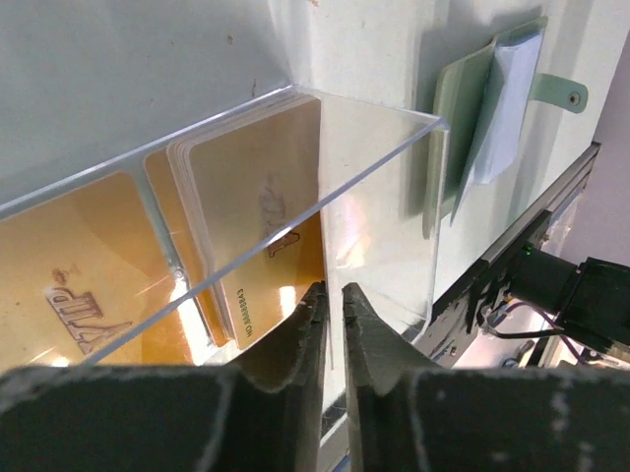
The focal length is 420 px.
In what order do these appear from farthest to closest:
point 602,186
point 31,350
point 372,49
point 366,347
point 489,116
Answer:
point 602,186 → point 489,116 → point 372,49 → point 31,350 → point 366,347

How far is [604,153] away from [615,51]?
0.20 metres

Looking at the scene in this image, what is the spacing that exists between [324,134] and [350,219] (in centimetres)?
6.0

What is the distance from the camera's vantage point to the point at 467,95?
0.766 ft

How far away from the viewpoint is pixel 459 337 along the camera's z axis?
440mm

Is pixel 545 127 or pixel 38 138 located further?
pixel 545 127

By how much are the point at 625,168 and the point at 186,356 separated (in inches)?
28.46

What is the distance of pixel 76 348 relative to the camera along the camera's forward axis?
13.0 centimetres

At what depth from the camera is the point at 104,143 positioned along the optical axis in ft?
0.38

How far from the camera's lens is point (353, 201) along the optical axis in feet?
0.70

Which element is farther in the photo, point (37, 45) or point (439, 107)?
point (439, 107)

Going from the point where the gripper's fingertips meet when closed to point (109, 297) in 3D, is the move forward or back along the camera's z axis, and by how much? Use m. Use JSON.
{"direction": "back", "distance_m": 0.018}

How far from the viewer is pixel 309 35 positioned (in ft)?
0.50

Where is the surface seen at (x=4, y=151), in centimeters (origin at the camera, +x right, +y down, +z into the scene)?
(-7.2, -1.9, 10.1)

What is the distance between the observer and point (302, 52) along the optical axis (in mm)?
153

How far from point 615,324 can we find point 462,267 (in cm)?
16.0

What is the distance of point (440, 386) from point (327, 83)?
154 mm

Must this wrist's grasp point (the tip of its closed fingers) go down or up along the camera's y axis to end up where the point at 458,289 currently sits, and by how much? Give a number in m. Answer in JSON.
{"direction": "down", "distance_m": 0.031}

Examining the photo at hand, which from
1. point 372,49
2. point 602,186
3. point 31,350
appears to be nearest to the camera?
point 31,350

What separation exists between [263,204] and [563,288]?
0.39 meters

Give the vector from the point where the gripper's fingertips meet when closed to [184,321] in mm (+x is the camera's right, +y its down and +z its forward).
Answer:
(-53, 11, 5)

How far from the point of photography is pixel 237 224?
0.15 meters

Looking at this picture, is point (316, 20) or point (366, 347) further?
point (316, 20)

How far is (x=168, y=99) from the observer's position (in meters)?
0.12

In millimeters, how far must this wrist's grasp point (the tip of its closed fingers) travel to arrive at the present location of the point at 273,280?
33

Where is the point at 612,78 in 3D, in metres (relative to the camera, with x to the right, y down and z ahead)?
(0.395, -0.210, 0.535)

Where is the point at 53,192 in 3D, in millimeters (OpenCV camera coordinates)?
(-67, -11, 112)
